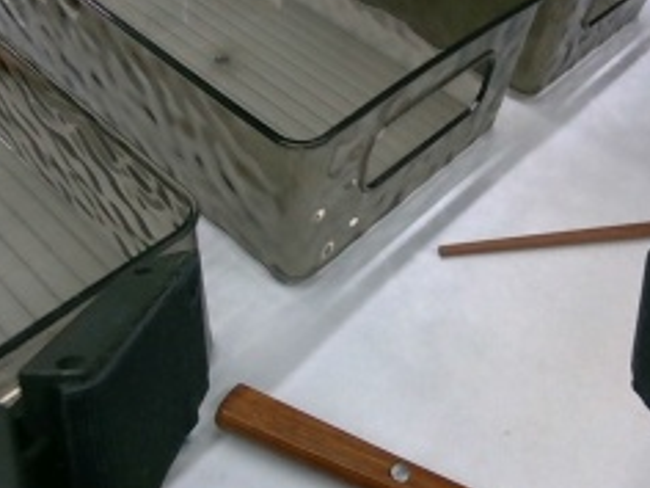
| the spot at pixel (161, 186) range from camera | 172 mm |
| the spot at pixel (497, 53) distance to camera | 245 mm |
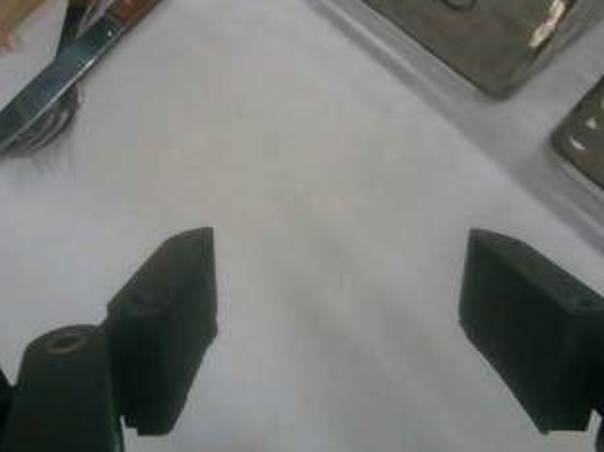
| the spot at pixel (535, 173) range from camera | 192 mm |
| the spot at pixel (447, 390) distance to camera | 159 mm |
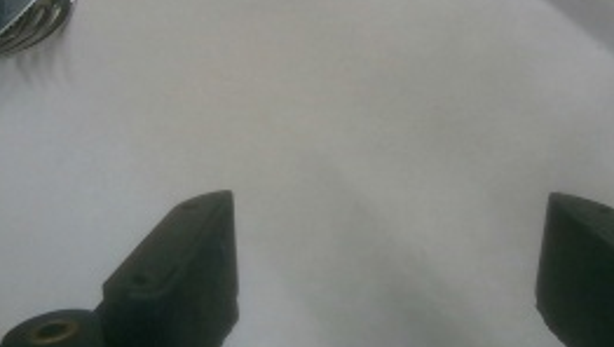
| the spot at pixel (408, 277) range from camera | 152 mm |
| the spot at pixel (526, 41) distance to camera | 182 mm |
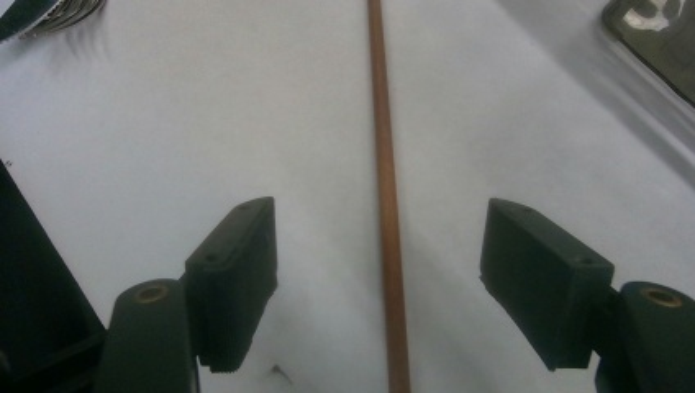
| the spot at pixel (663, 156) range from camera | 145 mm |
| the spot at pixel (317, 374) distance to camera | 135 mm |
